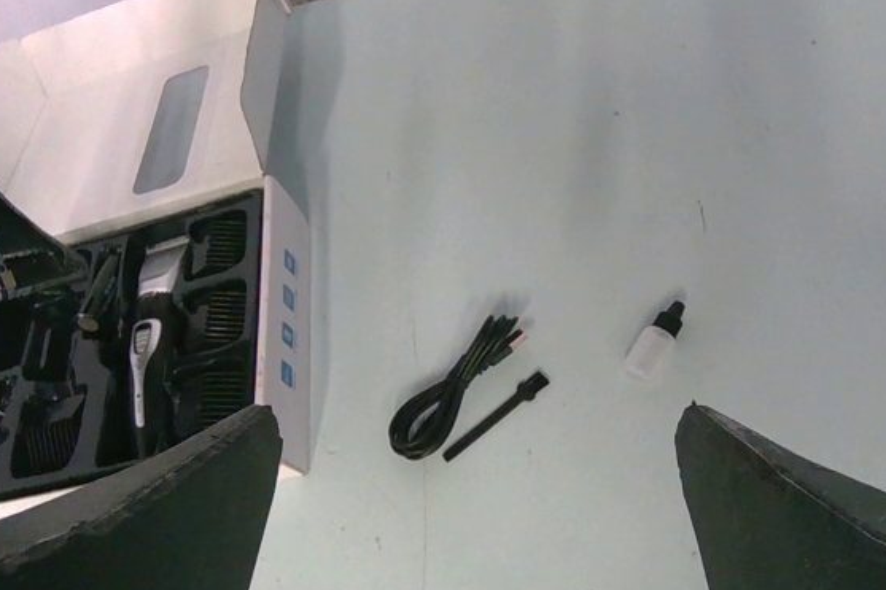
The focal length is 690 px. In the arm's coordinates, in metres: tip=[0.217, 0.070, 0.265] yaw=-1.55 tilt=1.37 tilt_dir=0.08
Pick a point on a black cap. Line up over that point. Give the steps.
Black cap: pixel (667, 322)
Going straight down, the gripper lands at: (616, 584)
Offset right in the picture ≈ 0.045 m
Offset up in the picture ≈ 0.144 m
Picture right, in the arm's axes = (cos(yaw), sin(yaw)) = (cos(-1.55), sin(-1.55)) = (0.021, -1.000)
Picture up, in the arm's axes = (-sin(yaw), cos(yaw)) = (1.000, 0.021)
Move = offset right · picture right + offset up · picture up = 0.045 · (0.021, -1.000) + 0.144 · (1.000, 0.021) = (0.145, -0.042) m
Target = tip + move = (0.217, 0.070) + (0.145, -0.042) = (0.362, 0.028) m
Length of the move = √(0.145² + (-0.042)²) = 0.151 m
Lined up to begin with (within 0.02 m)? 0.151 ≥ 0.02, so no
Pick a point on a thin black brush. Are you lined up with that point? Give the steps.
Thin black brush: pixel (495, 415)
Going straight down, the gripper lands at: (616, 584)
Offset right in the picture ≈ -0.065 m
Offset up in the picture ≈ 0.101 m
Picture right, in the arm's axes = (cos(yaw), sin(yaw)) = (cos(-1.55), sin(-1.55)) = (0.021, -1.000)
Picture up, in the arm's axes = (-sin(yaw), cos(yaw)) = (1.000, 0.021)
Move = offset right · picture right + offset up · picture up = -0.065 · (0.021, -1.000) + 0.101 · (1.000, 0.021) = (0.100, 0.067) m
Target = tip + move = (0.217, 0.070) + (0.100, 0.067) = (0.317, 0.137) m
Length of the move = √(0.100² + 0.067²) = 0.120 m
Lined up (within 0.02 m)? 0.120 ≥ 0.02, so no
